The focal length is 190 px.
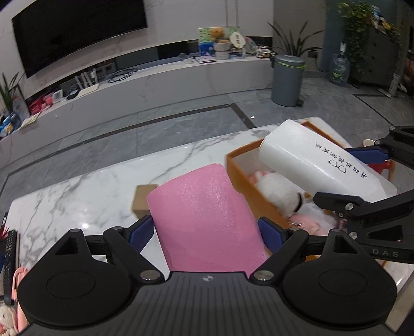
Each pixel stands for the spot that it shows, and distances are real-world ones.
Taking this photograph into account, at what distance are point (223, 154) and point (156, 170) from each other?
151mm

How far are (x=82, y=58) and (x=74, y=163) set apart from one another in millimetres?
850

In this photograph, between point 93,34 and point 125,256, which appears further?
point 93,34

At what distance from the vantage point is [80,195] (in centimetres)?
37.9

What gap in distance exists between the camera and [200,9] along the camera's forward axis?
3.570ft

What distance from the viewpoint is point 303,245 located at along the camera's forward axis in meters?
0.078

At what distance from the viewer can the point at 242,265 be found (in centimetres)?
10.9

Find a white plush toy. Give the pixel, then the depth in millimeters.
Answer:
[277, 190], 281 millimeters

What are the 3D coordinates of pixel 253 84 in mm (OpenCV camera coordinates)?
(385, -708, 1437)

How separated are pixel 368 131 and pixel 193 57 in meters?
1.496

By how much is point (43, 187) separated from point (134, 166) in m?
1.039

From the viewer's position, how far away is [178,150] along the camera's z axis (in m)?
0.452

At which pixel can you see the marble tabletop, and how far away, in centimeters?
(78, 185), 39.9 centimeters

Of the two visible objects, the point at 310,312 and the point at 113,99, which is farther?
the point at 113,99

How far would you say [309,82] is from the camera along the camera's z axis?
5.137ft

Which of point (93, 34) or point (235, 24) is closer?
point (93, 34)

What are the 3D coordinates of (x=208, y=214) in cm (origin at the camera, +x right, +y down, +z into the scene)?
(0.2, 2.9, 12.5)

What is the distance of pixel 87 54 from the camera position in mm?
1092

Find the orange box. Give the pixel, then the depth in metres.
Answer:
(243, 180), 0.246 metres

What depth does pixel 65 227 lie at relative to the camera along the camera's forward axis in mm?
319
